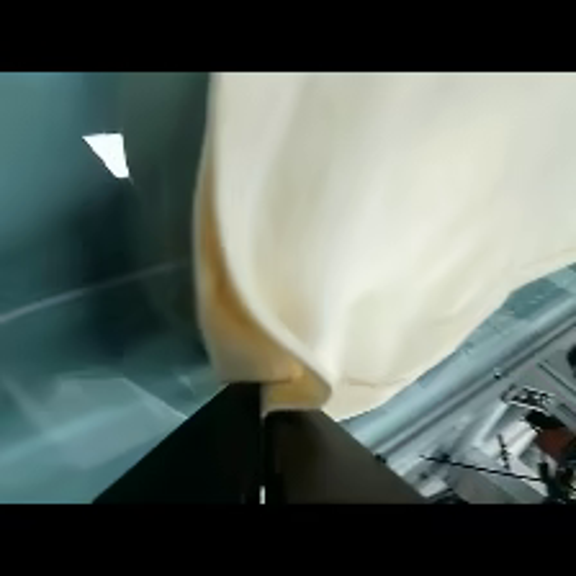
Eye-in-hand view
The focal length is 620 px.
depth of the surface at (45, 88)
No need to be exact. Around 9 cm
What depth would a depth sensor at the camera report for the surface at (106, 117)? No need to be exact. Around 10 cm
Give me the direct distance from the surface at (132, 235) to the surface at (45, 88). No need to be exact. Around 3 cm
